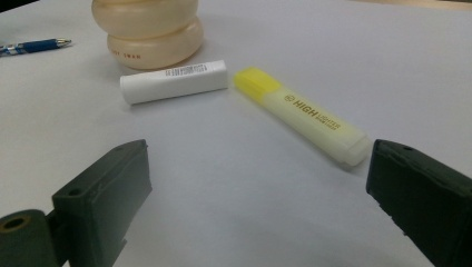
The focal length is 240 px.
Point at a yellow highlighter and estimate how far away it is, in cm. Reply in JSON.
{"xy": [303, 117], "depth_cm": 16.4}
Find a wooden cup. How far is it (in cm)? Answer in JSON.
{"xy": [145, 29], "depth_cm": 21.3}
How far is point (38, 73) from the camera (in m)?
0.264
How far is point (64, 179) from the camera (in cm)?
15.8
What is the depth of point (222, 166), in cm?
15.5
